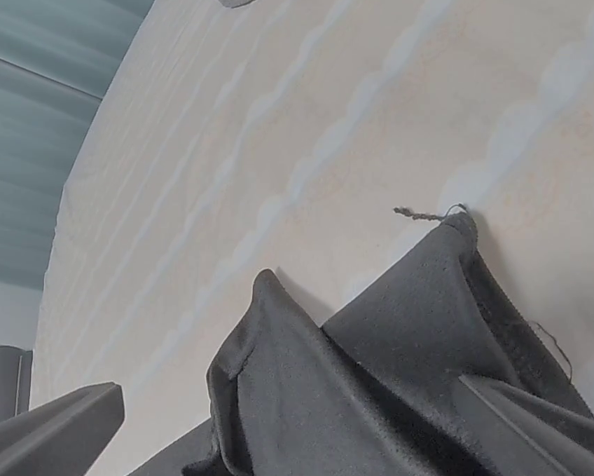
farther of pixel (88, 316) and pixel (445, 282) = pixel (88, 316)
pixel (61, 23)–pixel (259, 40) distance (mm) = 1371
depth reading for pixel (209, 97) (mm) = 328
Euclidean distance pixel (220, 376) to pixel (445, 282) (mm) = 136
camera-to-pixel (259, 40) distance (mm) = 278
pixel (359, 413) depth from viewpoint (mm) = 122
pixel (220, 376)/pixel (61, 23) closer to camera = pixel (220, 376)
